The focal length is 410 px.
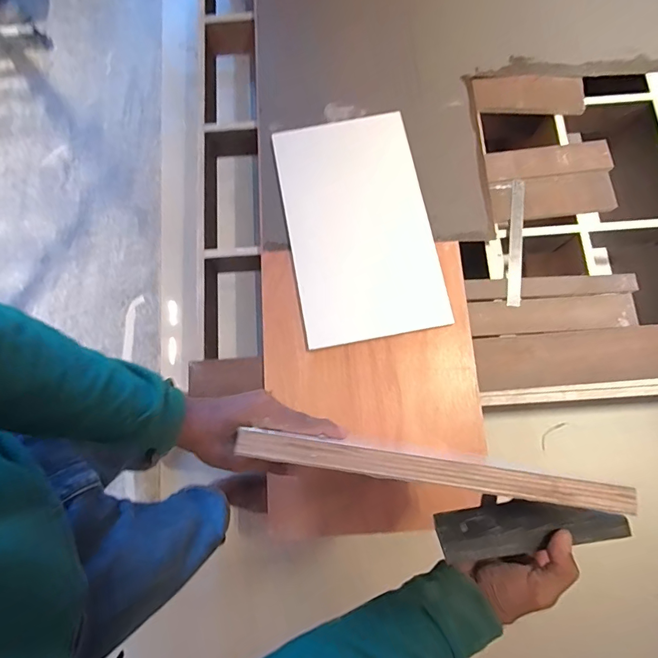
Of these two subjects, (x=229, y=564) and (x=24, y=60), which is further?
(x=24, y=60)

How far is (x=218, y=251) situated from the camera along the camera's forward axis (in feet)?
3.330

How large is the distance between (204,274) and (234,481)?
1.879 ft

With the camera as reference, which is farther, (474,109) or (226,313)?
(226,313)

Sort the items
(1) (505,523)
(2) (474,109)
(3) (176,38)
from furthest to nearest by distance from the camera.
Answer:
1. (3) (176,38)
2. (2) (474,109)
3. (1) (505,523)

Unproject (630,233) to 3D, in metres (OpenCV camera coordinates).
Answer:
(0.746, -0.236, 1.012)

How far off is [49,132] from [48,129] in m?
0.019

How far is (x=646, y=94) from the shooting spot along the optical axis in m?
1.049

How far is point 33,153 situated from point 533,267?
5.296ft

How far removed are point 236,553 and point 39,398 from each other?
3.078 ft

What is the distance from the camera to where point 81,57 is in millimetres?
1470

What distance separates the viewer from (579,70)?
1056mm

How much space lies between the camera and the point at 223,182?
4.013ft

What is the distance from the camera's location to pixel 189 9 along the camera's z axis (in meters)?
1.526

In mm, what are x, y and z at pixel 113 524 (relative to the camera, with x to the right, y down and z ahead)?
(-279, 253, 531)

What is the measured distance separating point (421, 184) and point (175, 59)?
1.073 meters

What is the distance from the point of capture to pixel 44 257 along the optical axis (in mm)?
1309

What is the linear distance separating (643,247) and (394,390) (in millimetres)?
902

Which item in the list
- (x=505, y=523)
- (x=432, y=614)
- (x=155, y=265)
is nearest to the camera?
(x=432, y=614)

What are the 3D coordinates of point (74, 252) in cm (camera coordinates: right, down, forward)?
(-82.1, -24.7, 132.1)

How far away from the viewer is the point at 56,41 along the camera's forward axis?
4.912ft

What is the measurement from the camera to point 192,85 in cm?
149.4

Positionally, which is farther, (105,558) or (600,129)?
(600,129)
